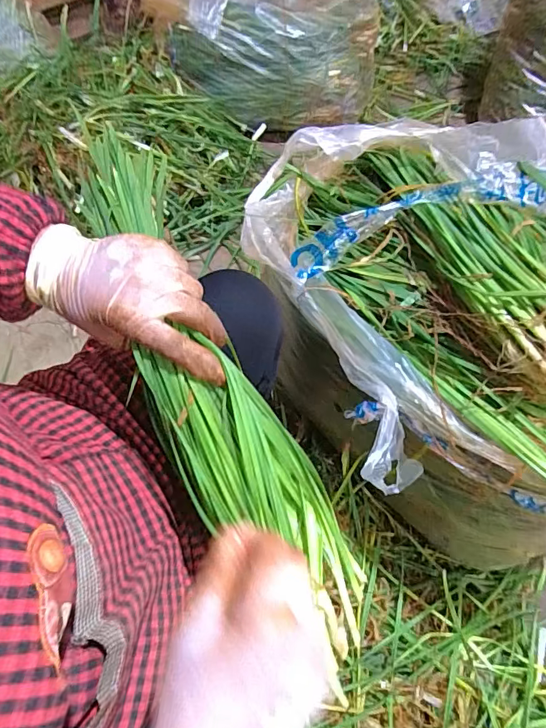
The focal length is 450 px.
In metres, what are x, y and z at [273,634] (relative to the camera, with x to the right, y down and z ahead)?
(0.000, 0.130, 0.214)

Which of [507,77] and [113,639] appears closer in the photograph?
[113,639]

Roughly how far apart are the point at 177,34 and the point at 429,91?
806 mm

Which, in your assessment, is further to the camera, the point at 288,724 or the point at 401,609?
the point at 401,609

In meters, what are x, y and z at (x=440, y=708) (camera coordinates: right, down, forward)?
(0.230, 0.473, 0.614)

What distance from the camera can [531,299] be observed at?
41.8cm

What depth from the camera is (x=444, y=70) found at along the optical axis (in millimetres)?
1440

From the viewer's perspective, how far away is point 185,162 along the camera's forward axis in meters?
1.087

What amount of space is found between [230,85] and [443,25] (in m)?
0.876

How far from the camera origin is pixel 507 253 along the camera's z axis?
1.546 ft

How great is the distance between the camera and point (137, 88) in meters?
1.073

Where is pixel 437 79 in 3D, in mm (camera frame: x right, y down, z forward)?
(531, -915, 1442)

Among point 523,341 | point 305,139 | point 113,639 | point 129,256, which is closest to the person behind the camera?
point 113,639

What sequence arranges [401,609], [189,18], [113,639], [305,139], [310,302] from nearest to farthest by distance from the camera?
[113,639] → [310,302] → [305,139] → [401,609] → [189,18]

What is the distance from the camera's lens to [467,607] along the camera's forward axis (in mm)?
677

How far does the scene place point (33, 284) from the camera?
0.334 meters

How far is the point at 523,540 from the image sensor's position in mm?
557

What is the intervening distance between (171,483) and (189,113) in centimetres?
97.8

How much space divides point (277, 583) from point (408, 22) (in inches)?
69.39

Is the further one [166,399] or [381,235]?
[381,235]

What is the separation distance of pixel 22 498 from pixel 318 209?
1.802ft

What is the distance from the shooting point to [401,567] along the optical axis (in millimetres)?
713

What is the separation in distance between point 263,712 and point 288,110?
1276 mm
